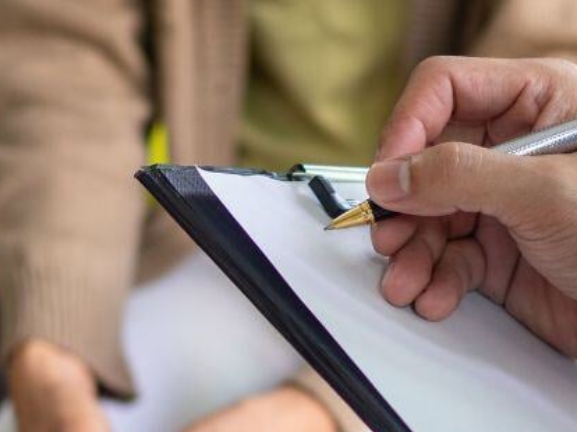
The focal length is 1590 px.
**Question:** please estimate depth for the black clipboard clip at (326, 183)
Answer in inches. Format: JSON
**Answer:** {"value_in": 19.2}

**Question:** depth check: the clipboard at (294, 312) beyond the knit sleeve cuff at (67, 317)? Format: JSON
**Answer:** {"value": false}

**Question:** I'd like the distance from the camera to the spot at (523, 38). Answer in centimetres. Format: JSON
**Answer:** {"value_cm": 66.1}

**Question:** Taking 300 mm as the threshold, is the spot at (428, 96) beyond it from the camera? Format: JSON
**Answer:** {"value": true}

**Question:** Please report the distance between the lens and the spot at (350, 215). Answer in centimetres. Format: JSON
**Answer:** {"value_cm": 47.5}

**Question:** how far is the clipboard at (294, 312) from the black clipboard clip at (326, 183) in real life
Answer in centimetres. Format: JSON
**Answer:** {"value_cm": 6.9}

